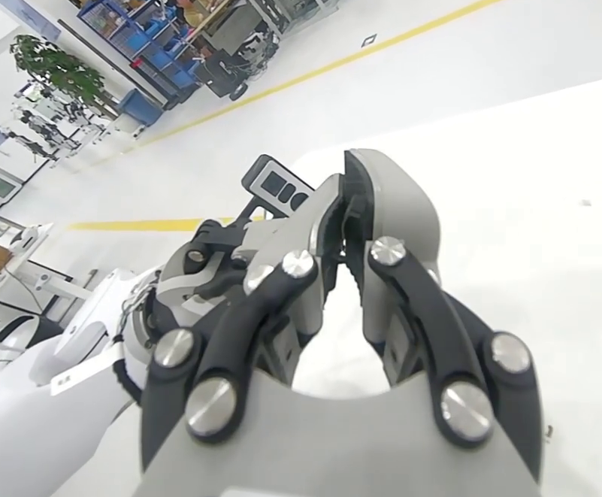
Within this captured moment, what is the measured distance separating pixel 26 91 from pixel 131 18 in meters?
2.35

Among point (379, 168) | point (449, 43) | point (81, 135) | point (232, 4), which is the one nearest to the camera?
point (379, 168)

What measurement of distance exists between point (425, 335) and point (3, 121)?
739.9 centimetres

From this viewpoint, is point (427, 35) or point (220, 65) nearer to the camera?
point (427, 35)

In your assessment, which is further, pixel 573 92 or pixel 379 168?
pixel 573 92

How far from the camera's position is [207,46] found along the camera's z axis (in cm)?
371.8

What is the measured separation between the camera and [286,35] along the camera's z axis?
11.787ft

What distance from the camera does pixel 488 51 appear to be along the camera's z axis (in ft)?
4.66

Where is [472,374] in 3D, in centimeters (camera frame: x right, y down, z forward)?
(3.3, 2.3, 6.6)

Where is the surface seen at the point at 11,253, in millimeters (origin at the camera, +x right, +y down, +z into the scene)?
(-1882, -27, 2540)

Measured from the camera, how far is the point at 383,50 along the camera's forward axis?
2073 millimetres

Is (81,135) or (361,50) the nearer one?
(361,50)

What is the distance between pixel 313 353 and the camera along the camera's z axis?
449 mm

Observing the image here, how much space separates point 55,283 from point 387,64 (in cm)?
268.0

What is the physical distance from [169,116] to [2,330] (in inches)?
128.56

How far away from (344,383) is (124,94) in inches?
230.02

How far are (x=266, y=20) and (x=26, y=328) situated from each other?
3.47 metres

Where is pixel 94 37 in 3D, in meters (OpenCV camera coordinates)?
(-2.755, -2.830, 4.317)

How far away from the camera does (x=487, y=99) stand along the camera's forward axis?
1.31m

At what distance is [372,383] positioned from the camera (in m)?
0.38

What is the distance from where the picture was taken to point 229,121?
3.23 metres

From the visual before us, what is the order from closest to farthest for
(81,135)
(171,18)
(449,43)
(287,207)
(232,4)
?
(287,207), (449,43), (232,4), (171,18), (81,135)

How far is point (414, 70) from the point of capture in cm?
174.8
